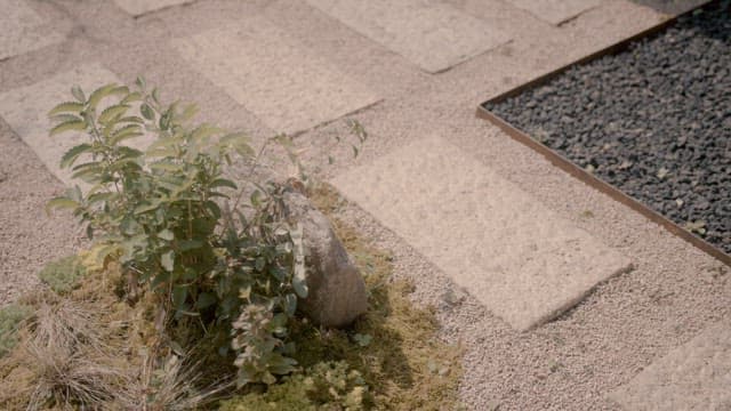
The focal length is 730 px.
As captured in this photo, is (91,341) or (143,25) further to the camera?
(143,25)

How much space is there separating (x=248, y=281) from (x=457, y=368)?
1.04 m

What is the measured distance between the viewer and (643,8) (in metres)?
6.12

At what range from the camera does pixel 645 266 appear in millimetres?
3885

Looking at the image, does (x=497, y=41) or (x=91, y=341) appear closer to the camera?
(x=91, y=341)

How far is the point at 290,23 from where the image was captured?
5.70 meters

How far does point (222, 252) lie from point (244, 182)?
39 cm

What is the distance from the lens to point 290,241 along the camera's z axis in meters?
3.05

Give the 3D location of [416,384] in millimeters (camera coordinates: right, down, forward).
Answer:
(225, 793, 3223)

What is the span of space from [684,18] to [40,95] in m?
4.95

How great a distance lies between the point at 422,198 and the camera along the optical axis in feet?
13.8

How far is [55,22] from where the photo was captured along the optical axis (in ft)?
18.1

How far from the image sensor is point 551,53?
5.50 m

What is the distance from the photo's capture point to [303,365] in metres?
3.16

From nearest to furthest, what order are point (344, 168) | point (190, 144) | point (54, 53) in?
point (190, 144) → point (344, 168) → point (54, 53)

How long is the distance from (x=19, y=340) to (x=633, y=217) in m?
3.26

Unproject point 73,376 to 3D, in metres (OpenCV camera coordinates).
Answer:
(-1.22, 0.71, 3.04)

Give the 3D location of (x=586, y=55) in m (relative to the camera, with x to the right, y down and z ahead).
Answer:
(1.65, -1.12, 5.42)

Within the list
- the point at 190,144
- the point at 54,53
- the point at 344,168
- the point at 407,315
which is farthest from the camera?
the point at 54,53

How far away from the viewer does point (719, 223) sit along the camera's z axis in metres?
4.11

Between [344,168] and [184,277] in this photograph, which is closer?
[184,277]

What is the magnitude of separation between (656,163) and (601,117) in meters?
0.55

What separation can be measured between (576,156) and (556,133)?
0.86ft
